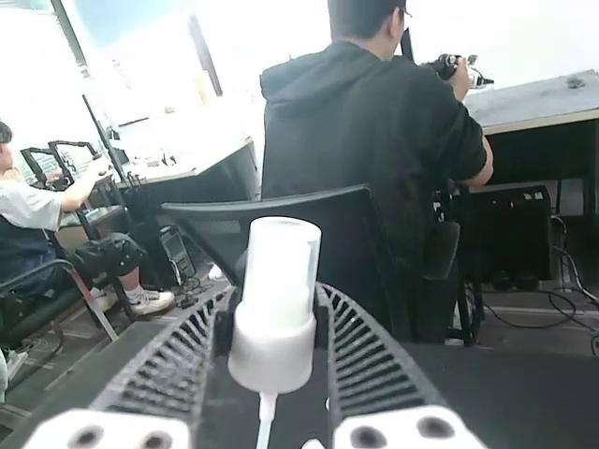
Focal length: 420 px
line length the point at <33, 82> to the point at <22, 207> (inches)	45.0
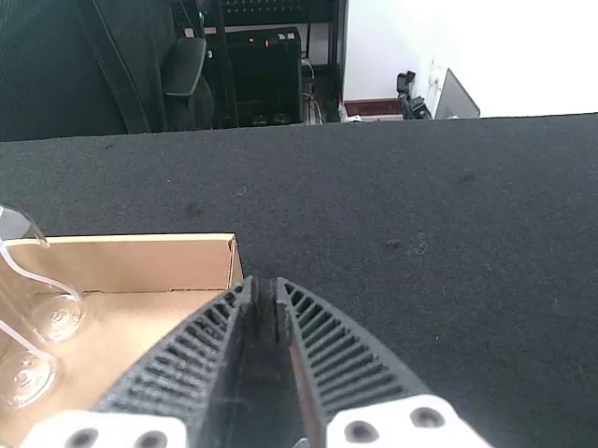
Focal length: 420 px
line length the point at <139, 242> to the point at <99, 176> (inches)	6.0
